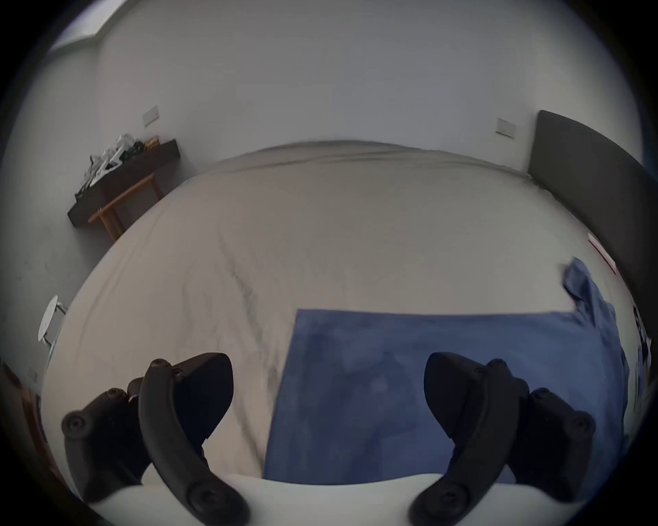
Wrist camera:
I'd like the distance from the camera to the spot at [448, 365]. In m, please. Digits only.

0.069

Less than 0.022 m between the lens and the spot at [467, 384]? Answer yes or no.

No

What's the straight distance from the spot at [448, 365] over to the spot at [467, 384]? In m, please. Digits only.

0.016

